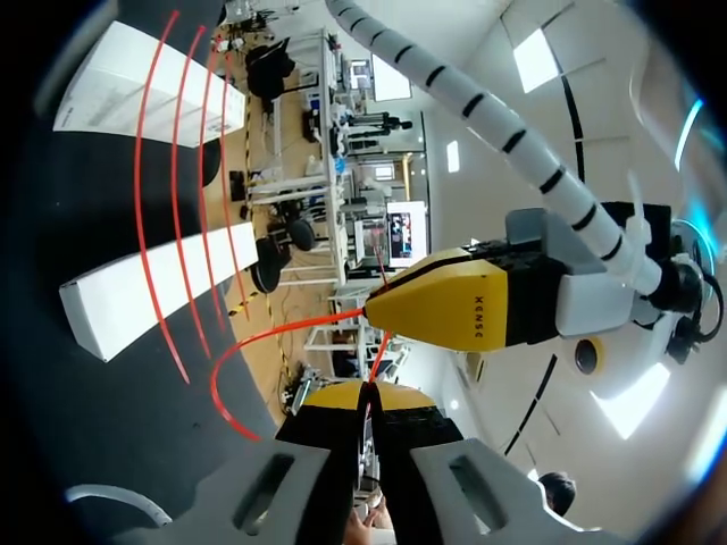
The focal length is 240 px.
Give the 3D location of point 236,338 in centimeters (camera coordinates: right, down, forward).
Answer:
(-96.7, 44.5, 151.8)

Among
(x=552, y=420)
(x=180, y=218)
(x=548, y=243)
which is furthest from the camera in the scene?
(x=552, y=420)

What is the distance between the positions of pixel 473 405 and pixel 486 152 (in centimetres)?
418.0

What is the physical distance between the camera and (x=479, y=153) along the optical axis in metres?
3.06

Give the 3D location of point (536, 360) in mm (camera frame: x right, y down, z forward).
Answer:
(1708, 844, 1908)

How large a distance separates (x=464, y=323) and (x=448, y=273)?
0.02 m

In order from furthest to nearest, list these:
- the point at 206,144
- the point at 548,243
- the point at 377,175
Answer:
the point at 377,175
the point at 206,144
the point at 548,243

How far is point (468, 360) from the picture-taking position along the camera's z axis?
13.053 feet

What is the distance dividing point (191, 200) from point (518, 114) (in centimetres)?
300.6

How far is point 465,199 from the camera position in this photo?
3985 millimetres

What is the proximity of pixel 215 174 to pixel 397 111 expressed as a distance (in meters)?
5.19

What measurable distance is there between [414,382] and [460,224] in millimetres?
3815

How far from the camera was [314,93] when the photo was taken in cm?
301.7

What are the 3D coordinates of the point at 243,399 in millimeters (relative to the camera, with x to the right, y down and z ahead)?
(-262, 252, 402)

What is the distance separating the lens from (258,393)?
0.47 meters

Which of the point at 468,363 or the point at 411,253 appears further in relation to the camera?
the point at 468,363

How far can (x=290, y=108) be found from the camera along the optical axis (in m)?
2.51

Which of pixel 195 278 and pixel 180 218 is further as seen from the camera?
pixel 180 218

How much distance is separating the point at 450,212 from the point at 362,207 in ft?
11.89

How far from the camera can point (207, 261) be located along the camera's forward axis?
0.22 metres

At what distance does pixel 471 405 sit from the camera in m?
3.58

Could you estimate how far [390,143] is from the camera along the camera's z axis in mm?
5035

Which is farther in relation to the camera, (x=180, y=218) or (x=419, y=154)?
(x=419, y=154)
